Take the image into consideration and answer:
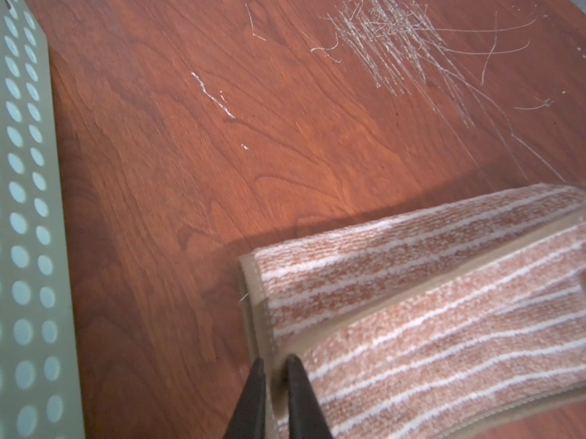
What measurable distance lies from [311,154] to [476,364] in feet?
0.518

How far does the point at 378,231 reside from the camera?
16.4 centimetres

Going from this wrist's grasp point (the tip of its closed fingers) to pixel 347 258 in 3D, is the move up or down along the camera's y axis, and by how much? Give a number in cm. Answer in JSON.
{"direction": "up", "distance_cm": 3.0}

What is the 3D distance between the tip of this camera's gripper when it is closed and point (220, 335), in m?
0.058

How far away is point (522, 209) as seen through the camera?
182 mm

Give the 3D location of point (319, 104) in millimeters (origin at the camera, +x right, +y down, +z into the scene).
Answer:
(21, -89, 207)

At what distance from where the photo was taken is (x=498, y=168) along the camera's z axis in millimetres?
218

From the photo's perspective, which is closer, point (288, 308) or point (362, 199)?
point (288, 308)

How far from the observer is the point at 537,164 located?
0.744 feet

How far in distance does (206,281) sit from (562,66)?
0.412 metres

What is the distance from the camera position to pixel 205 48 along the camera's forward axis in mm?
205

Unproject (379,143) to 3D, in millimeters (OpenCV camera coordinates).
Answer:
(69, -57, 205)

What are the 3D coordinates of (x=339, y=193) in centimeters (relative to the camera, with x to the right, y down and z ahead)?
(3.3, -1.8, 18.3)

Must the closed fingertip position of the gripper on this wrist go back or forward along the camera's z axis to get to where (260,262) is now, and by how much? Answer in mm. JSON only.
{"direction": "forward", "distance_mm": 48}

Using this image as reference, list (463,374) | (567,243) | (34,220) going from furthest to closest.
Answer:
1. (567,243)
2. (463,374)
3. (34,220)

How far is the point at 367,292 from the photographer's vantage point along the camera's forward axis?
0.139 m

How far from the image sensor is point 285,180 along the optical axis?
17.8 cm

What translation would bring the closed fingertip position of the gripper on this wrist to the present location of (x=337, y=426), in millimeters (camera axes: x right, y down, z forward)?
(28, 50, 35)

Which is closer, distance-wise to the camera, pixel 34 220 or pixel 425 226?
pixel 34 220

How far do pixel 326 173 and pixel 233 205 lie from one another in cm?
7.3

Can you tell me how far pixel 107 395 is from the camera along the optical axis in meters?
0.118

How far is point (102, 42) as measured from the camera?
189 millimetres

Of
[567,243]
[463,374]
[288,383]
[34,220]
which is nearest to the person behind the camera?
[288,383]

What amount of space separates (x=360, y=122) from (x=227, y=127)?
0.108 metres

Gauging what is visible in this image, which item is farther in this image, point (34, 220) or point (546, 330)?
point (546, 330)

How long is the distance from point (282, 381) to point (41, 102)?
0.199 meters

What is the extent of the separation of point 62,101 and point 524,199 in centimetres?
34.1
